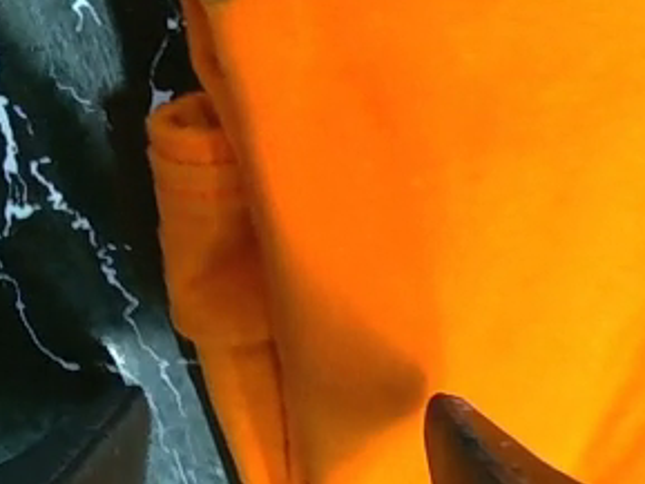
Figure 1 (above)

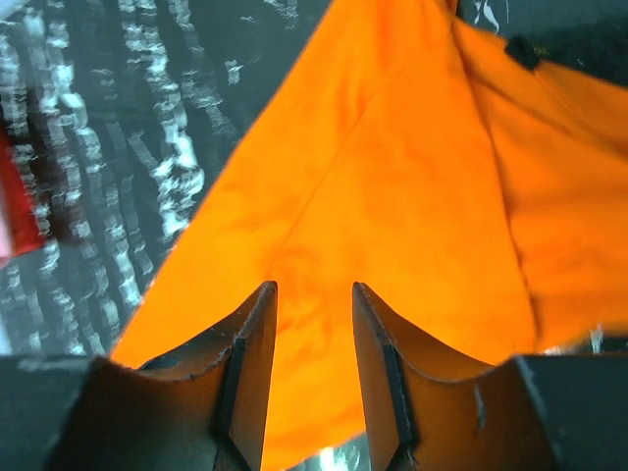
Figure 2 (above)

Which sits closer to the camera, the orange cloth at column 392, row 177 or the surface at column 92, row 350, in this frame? The nearer one is the orange cloth at column 392, row 177.
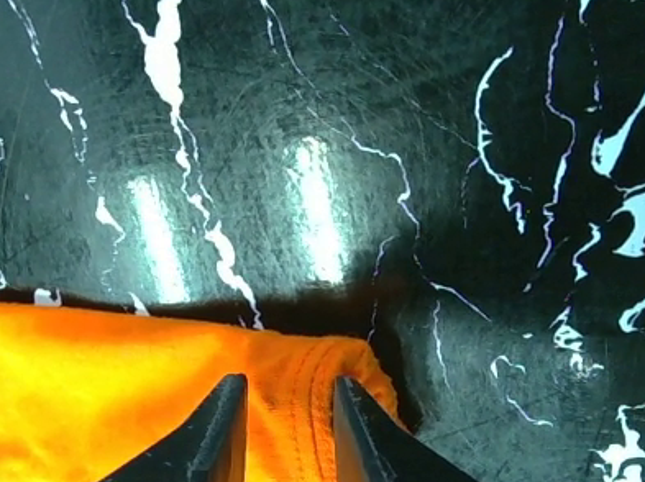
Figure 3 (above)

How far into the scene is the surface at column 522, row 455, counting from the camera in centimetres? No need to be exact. The depth is 17 cm.
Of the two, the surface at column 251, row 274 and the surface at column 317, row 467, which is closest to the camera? That's the surface at column 317, row 467.
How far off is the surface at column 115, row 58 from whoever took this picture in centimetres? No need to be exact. Maybe 18 cm.
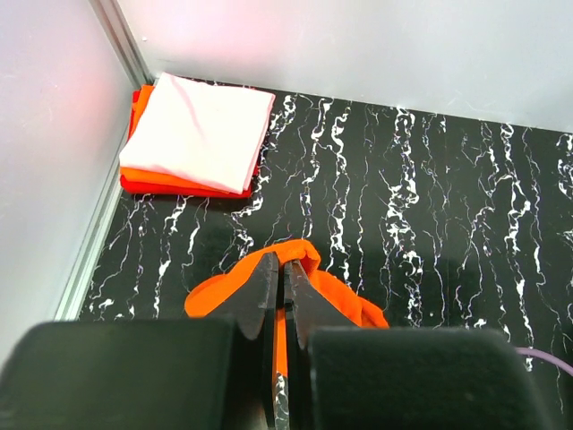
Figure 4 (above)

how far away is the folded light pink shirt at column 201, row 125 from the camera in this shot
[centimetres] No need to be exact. Close to 61 cm.
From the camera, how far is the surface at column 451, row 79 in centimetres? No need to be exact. Close to 63 cm.
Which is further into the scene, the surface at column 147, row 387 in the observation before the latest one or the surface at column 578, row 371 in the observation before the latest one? The surface at column 147, row 387 in the observation before the latest one is the more distant one.
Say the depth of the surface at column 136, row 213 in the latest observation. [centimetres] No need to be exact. Around 61 cm.
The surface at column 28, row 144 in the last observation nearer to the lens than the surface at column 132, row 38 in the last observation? Yes
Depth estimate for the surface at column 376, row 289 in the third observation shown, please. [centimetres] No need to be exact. 17 cm or so.
